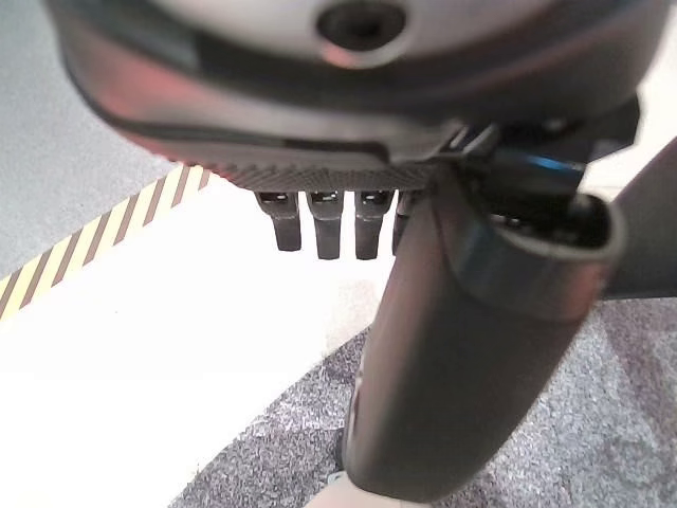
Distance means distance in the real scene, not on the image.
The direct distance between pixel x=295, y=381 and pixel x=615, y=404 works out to 44.4 centimetres.
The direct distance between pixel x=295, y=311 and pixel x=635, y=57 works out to 48.2 centimetres.
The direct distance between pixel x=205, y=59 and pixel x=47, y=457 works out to 62.5 centimetres.
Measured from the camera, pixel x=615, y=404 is 43.3 centimetres away.
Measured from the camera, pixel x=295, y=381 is 46.0 centimetres away.
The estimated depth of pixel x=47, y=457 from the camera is 42.7 centimetres.
